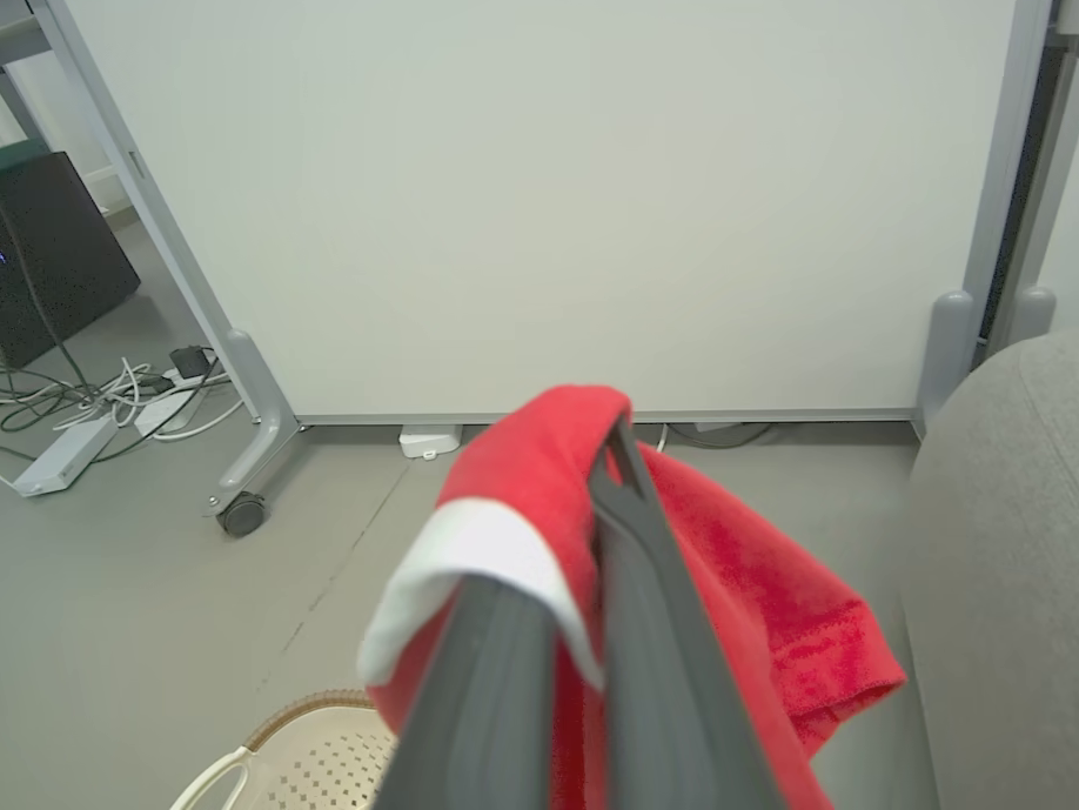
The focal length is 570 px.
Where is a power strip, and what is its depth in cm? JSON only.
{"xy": [62, 452], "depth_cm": 106.5}
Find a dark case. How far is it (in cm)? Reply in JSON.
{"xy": [39, 246], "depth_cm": 163.8}
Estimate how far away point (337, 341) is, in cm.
81.8
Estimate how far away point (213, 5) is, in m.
0.578
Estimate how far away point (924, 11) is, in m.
0.478
